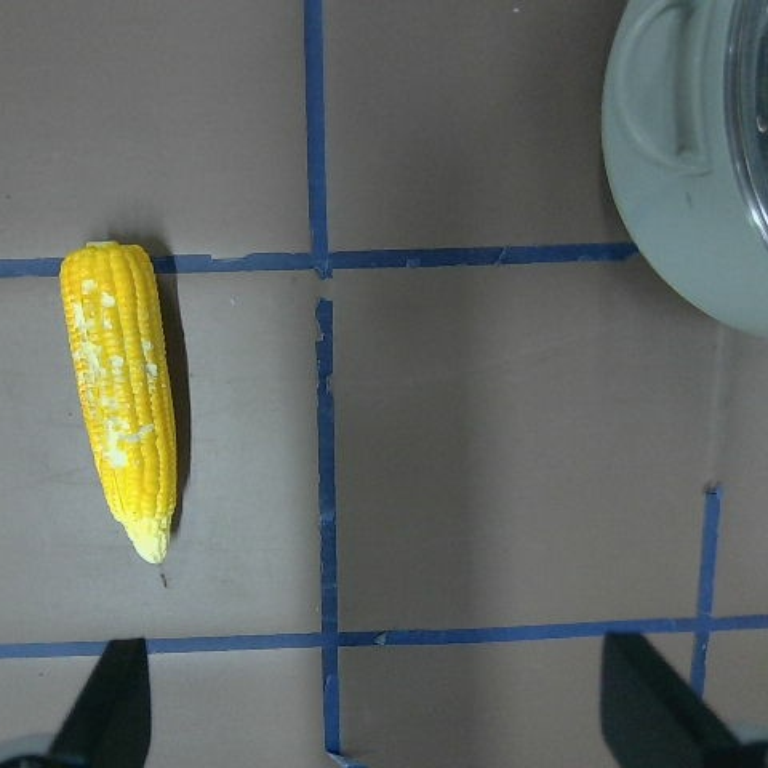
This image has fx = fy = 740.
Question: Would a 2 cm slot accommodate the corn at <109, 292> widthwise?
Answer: no

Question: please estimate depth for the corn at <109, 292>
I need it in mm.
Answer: about 378 mm

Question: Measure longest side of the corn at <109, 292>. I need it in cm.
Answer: about 18.3 cm

